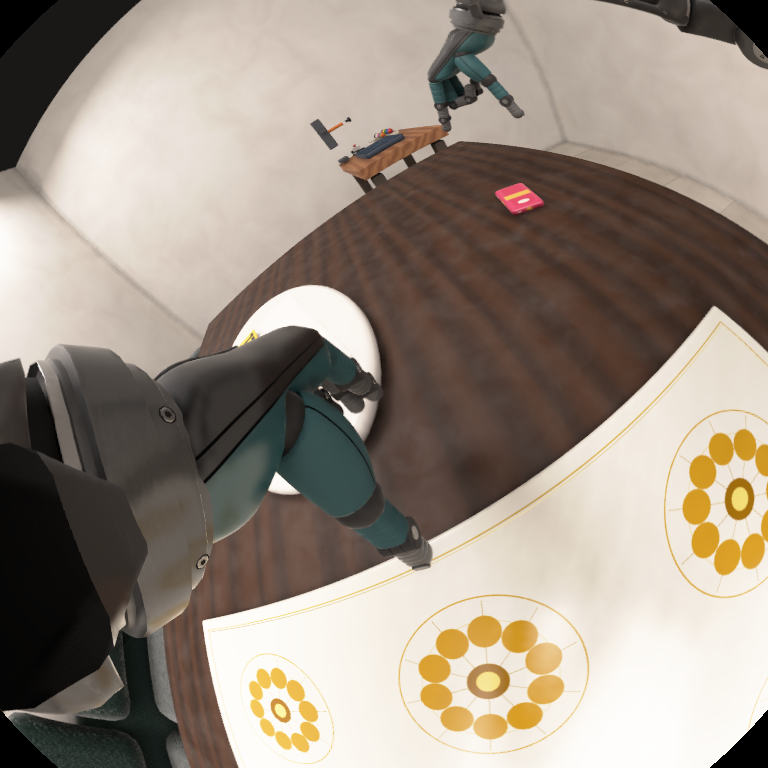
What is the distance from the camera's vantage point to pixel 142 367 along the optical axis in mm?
1628

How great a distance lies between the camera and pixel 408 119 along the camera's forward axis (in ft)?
5.298

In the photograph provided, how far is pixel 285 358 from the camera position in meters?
0.096

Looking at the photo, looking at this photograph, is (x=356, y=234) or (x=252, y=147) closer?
(x=356, y=234)

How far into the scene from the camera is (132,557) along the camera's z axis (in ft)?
0.062

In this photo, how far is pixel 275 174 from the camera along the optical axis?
1.693 metres

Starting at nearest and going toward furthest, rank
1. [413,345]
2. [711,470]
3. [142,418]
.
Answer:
[142,418] < [711,470] < [413,345]

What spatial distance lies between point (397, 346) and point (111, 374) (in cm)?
32.2

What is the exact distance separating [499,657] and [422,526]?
122mm

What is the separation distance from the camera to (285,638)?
0.207 meters

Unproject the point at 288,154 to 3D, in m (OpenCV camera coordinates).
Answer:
(-0.665, -1.597, 1.617)

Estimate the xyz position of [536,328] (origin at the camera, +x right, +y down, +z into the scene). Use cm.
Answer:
(14.6, -5.3, 26.3)

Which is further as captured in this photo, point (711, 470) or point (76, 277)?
point (76, 277)

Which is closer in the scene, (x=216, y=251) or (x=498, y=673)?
(x=498, y=673)

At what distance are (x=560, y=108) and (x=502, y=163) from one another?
2.560 meters

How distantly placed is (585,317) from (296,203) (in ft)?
7.352

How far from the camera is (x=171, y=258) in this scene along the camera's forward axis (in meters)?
1.834

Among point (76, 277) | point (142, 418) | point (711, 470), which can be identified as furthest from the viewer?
point (76, 277)

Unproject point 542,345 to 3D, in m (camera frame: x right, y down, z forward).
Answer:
(0.145, -0.035, 0.251)

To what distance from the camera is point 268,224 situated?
6.362 feet

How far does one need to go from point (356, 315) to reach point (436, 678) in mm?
398

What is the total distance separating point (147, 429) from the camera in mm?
38

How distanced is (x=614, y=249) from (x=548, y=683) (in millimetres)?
406
